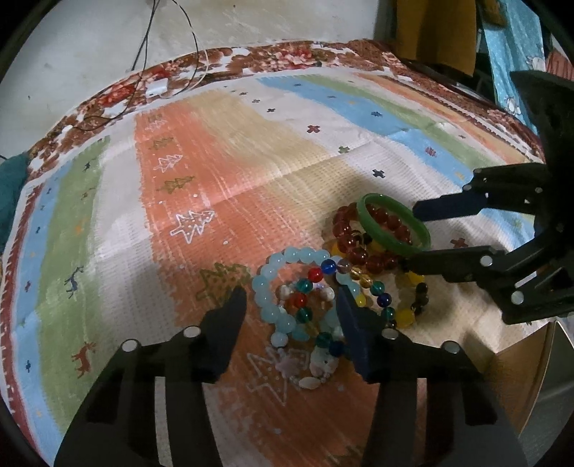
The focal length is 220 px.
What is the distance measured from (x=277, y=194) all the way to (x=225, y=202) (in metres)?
0.05

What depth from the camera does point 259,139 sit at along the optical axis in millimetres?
264

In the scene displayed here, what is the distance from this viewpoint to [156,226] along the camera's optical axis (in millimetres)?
174

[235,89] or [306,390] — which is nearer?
[306,390]

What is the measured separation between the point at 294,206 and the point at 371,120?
245mm

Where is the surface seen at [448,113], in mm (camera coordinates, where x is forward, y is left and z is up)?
(445, -462, 364)

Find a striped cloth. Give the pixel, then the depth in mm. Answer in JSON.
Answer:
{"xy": [222, 172], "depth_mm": 220}

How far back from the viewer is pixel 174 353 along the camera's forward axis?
0.06 meters

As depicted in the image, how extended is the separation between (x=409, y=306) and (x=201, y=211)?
18.8cm

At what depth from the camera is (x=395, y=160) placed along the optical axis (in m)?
0.24

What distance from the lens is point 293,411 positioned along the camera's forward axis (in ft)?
0.31

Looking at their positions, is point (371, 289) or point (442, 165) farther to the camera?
point (442, 165)

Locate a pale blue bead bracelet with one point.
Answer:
(266, 287)

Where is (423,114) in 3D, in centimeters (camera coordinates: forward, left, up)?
(38.1, -30.5, 28.2)

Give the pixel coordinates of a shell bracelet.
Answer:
[312,366]

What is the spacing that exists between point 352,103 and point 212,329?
437mm

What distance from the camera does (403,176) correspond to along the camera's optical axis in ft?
0.73

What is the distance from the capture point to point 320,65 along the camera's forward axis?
0.61 meters

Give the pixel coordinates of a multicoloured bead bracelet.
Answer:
(316,275)

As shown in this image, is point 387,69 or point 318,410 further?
point 387,69

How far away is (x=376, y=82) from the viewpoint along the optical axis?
0.54m
